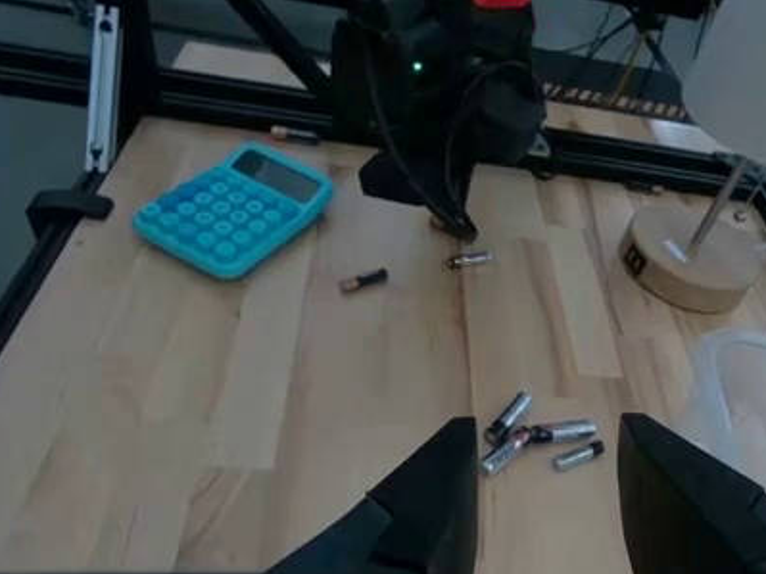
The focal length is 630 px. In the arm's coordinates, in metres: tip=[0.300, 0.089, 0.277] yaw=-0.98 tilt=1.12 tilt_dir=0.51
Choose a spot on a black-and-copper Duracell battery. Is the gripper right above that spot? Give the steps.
Black-and-copper Duracell battery: at (519, 406)
Where the gripper would land: below the image
Offset right in the image ~ 0.070 m
Offset up in the image ~ 0.226 m
Image right, in the arm's axes = (cos(yaw), sin(yaw)) = (cos(-0.98), sin(-0.98)) = (0.557, -0.830)
Image up, in the arm's axes = (-sin(yaw), cos(yaw)) = (0.830, 0.557)
Move = offset right * image right + offset up * image up = 0.070 * (0.557, -0.830) + 0.226 * (0.830, 0.557) = (0.227, 0.068) m
Target = tip + move = (0.300, 0.089) + (0.227, 0.068) = (0.527, 0.157) m
Distance to move = sqrt(0.227**2 + 0.068**2) = 0.237 m
Lined up (within 0.02 m)? 0.237 >= 0.02, so no
